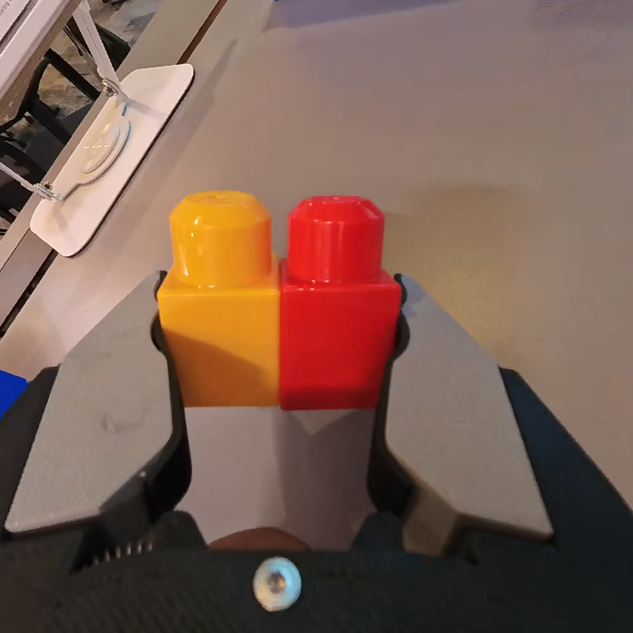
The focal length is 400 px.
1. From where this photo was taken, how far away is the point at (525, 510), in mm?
66
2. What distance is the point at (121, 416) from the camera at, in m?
0.074
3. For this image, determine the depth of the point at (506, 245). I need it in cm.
16.8
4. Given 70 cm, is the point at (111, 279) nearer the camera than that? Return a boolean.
true
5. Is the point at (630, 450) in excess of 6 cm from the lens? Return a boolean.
true
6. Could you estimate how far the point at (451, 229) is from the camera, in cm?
18.2
